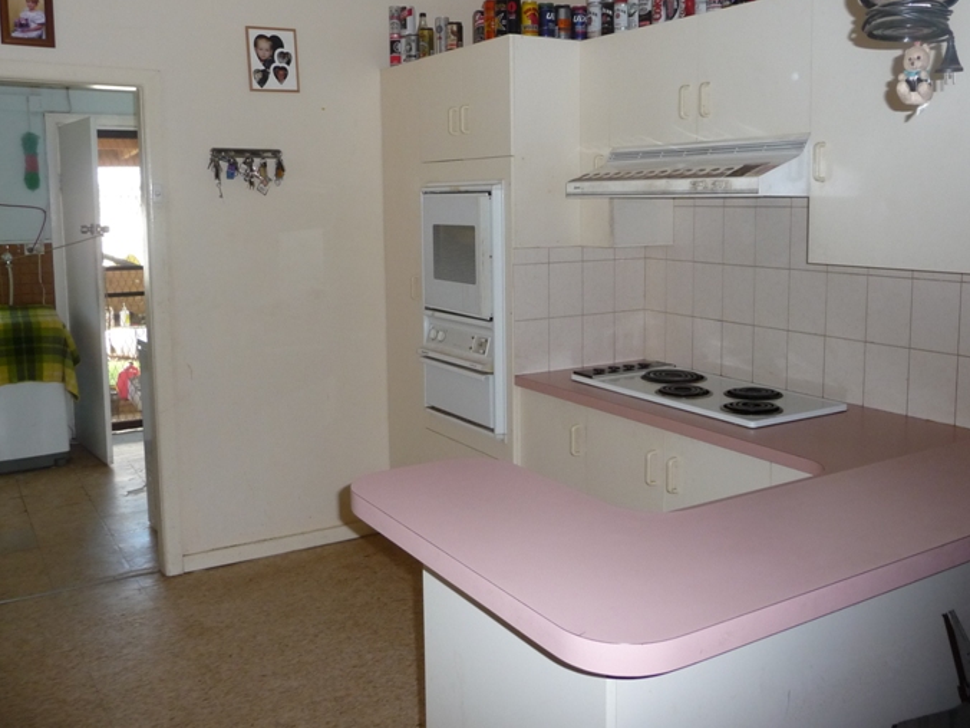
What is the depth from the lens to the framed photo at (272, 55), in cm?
382.1
